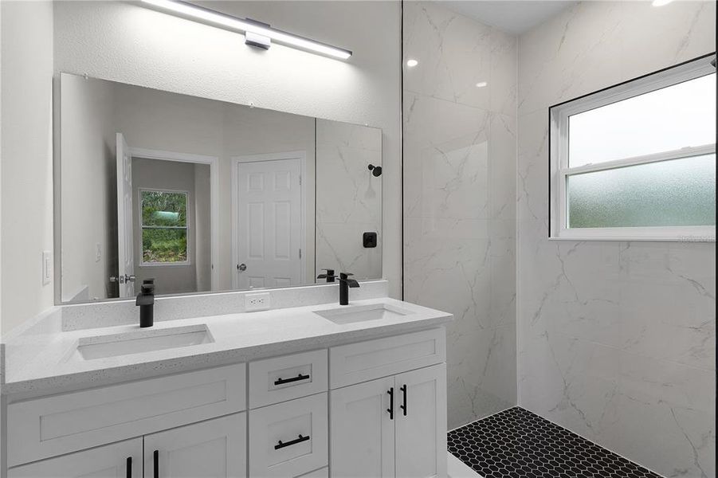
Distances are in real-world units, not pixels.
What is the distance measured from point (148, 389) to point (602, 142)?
268 centimetres

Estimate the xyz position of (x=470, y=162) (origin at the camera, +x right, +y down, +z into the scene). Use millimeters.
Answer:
(744, -508, 2459)

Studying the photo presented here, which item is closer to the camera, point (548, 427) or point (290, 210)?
point (290, 210)

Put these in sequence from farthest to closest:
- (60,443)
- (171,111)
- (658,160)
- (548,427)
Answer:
1. (548,427)
2. (658,160)
3. (171,111)
4. (60,443)

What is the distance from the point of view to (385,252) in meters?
2.18

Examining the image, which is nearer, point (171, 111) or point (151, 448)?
point (151, 448)

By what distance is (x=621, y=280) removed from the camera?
6.90 feet

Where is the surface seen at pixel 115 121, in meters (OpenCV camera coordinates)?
(-1.02, -0.49, 1.54)

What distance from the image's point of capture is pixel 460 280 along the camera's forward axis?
2434 mm

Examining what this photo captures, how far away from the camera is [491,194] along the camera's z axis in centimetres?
255

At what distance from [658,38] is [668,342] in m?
1.59

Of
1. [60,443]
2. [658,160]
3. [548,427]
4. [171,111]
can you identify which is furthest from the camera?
[548,427]

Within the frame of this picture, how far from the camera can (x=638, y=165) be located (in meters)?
2.12

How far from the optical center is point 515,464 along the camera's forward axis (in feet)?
6.64

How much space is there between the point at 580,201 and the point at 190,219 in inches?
92.0

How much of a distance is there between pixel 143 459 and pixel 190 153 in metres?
1.20

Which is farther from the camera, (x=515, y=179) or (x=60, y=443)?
(x=515, y=179)

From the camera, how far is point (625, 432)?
6.85ft

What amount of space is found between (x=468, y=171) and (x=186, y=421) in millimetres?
2076

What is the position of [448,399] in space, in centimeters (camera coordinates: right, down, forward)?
(57, 103, 237)

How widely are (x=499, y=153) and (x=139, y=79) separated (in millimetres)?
2184

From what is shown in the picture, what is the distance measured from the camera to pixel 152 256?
63.4 inches

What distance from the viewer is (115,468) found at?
41.1 inches
